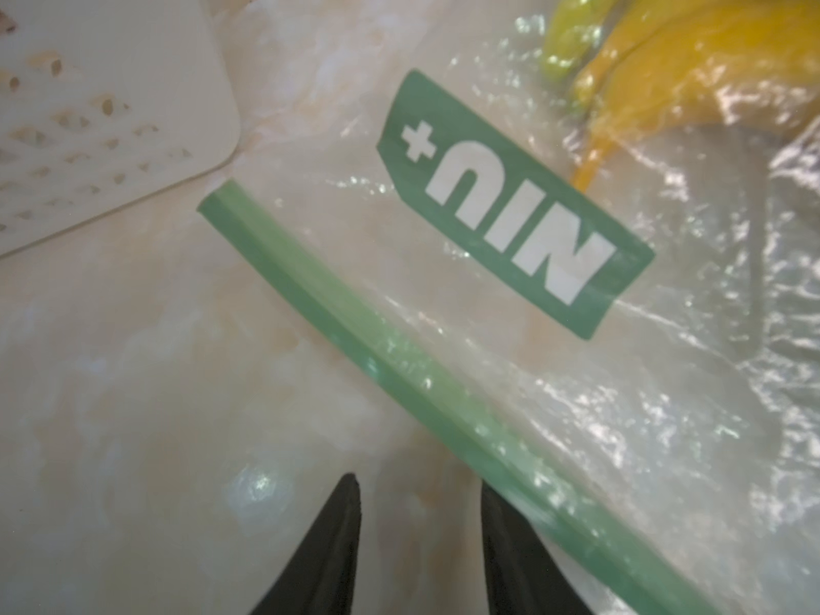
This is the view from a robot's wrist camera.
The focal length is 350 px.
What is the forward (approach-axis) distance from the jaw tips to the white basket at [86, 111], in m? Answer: 0.040 meters
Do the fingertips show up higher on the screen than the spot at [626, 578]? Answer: Yes
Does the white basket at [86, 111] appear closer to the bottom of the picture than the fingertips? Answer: No
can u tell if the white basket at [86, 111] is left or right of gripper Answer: Left
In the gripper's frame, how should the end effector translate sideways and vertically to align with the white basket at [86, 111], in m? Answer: Left 0.089 meters and up 0.088 meters
